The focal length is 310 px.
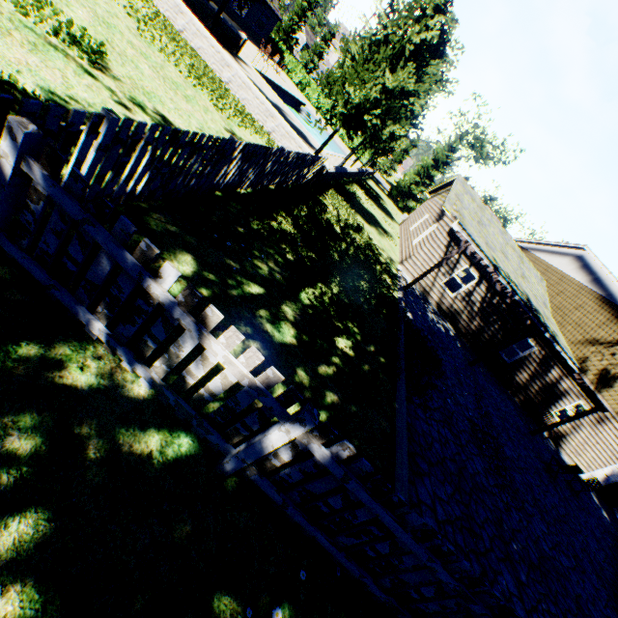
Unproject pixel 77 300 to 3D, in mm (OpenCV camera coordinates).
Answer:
(-2029, -72, 2711)

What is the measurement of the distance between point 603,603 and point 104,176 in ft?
49.2

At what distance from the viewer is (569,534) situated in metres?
9.91

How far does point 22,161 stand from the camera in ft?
7.33

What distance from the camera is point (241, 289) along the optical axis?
5082mm

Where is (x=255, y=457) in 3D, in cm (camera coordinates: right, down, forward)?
(-48, 133, 278)

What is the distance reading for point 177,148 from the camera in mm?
4086

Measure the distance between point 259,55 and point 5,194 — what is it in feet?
118

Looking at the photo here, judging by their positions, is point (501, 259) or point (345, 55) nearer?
point (345, 55)

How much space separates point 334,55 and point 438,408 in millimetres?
80872

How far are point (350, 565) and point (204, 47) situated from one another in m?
16.4

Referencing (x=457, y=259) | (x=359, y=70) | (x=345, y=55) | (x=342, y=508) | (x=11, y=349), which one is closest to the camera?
(x=11, y=349)

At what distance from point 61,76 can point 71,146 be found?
3599mm

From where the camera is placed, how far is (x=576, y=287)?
20.6 m

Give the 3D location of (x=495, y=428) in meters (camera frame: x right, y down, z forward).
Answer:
(6.75, 4.31, 11.16)

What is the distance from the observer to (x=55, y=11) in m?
5.97

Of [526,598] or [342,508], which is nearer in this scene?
[342,508]

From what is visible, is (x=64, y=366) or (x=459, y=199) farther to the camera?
(x=459, y=199)

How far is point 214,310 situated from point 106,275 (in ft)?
3.23

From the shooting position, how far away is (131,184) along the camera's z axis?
400 centimetres

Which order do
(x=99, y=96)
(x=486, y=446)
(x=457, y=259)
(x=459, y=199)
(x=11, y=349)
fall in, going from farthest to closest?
(x=459, y=199), (x=457, y=259), (x=486, y=446), (x=99, y=96), (x=11, y=349)

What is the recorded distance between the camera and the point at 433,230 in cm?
1720

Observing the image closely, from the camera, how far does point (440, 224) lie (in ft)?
55.6
